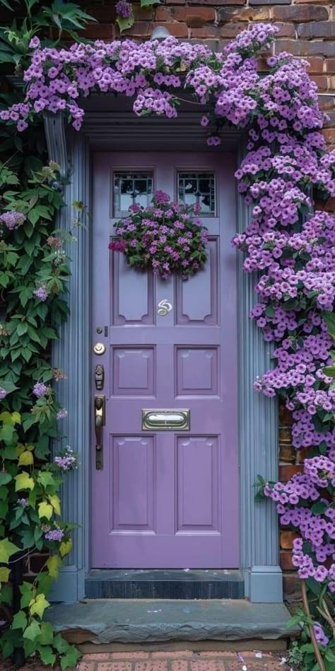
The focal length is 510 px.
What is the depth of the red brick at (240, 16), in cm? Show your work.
Edges: (217, 16), (269, 15)
Actual size: about 26.1 cm
Size in pixels = sqrt((269 - 217)^2 + (16 - 15)^2) = 52 px
Depth = focal length * actual size / size in pixels = 510 * 26.1 / 52 = 256.0 cm
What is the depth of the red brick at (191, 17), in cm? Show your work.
Edges: (172, 15), (215, 15)
Actual size: about 21.5 cm
Size in pixels = 215 - 172 = 43 px
Depth = focal length * actual size / size in pixels = 510 * 21.5 / 43 = 255.0 cm
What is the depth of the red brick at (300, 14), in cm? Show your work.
Edges: (273, 14), (334, 12)
Actual size: about 31.1 cm
Size in pixels = sqrt((334 - 273)^2 + (14 - 12)^2) = 61 px
Depth = focal length * actual size / size in pixels = 510 * 31.1 / 61 = 260.0 cm
